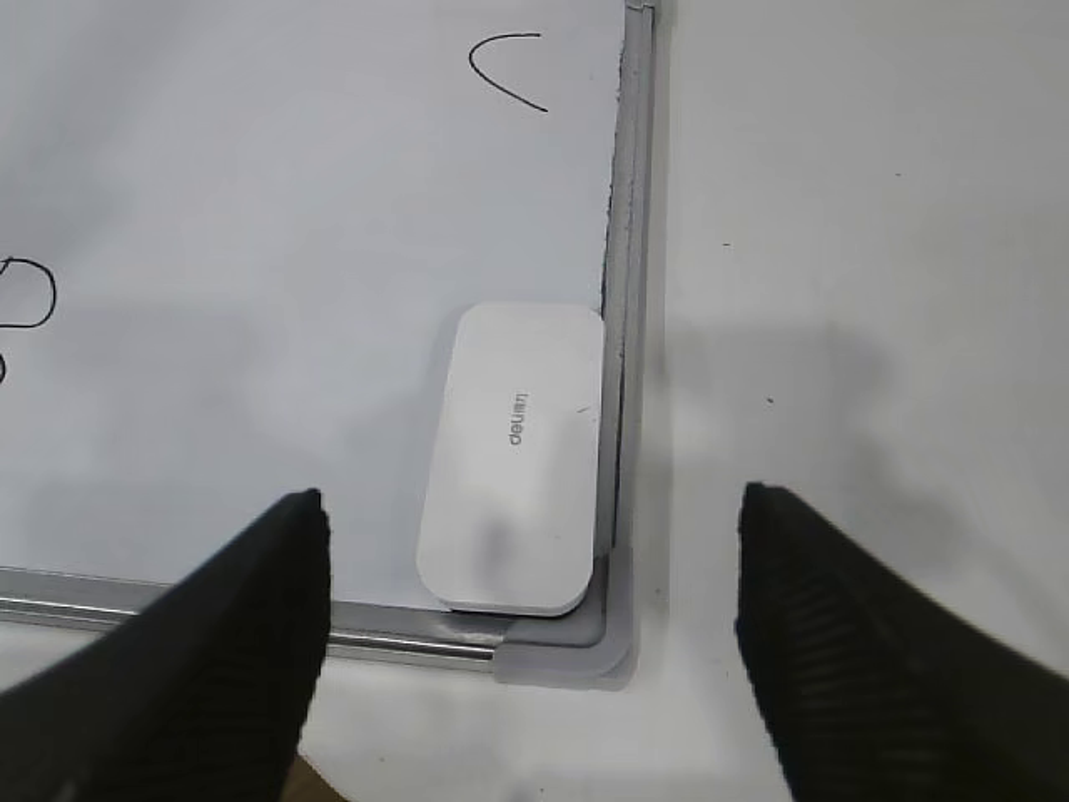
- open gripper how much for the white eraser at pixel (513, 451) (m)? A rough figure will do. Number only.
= 0.06
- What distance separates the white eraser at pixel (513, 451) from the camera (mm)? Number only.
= 310
